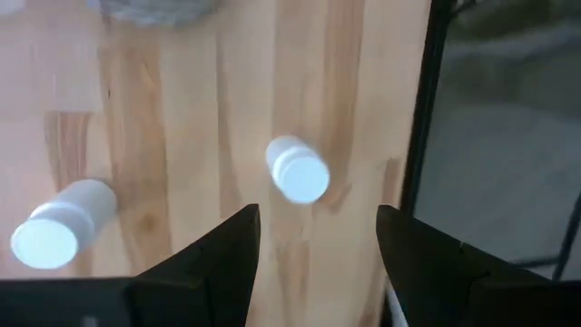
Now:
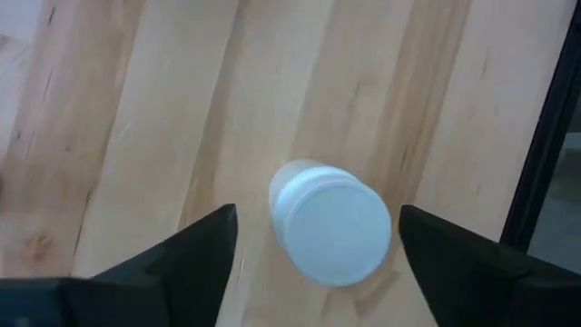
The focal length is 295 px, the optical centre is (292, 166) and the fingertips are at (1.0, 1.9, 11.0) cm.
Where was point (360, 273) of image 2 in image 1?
[316, 194]
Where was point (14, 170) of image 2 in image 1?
[119, 185]
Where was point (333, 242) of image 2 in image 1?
[301, 185]
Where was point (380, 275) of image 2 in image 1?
[338, 190]
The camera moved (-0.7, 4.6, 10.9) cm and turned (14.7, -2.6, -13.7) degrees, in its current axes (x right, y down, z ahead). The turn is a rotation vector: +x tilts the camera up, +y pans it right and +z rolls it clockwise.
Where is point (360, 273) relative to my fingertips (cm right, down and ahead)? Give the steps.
In image 1: (316, 194)
Lens distortion: small
Corrected for the turn = (316, 194) rotated by (-14.7, 2.6, 13.7) degrees = (314, 281)
Parallax in x = 314 - 360 = -46 px
Pixels from centre = 314 - 292 = 22 px
Depth = (focal length * move right - pixels from centre * move ahead) / parallax = (295 * (-0.7) - 22 * 10.9) / (-46) = (-206.5 - 239.8) / (-46) = -446.3 / (-46) = 9.7 cm
Right of the camera = (x - centre x) * depth / focal length = (360 - 292) * 9.7 / 295 = 2.2 cm
Down from the camera = (y - centre y) * depth / focal length = (273 - 166) * 9.7 / 295 = 3.5 cm
From the fingertips = (right, down, depth) - fingertips = (2.2, 3.5, 9.7) - (1.0, 1.9, 11.0) = (1.2, 1.6, -1.3) cm
Would the fingertips close on that exact spot? maybe
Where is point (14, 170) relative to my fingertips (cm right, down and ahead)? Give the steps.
In image 1: (119, 185)
Lens distortion: small
Corrected for the turn = (119, 185) rotated by (-14.7, 2.6, 13.7) degrees = (123, 220)
Parallax in x = 123 - 14 = 109 px
Pixels from centre = 123 - 292 = -169 px
Depth = (focal length * move right - pixels from centre * move ahead) / parallax = (295 * (-0.7) - (-169) * 10.9) / 109 = (-206.5 - (-1842.1)) / 109 = 1635.6 / 109 = 15.0 cm
Right of the camera: about -14.4 cm
Down from the camera: about 0.2 cm
From the fingertips = (right, down, depth) - fingertips = (-14.4, 0.2, 15.0) - (1.0, 1.9, 11.0) = (-15.4, -1.7, 4.0) cm
Would the fingertips close on that exact spot? no
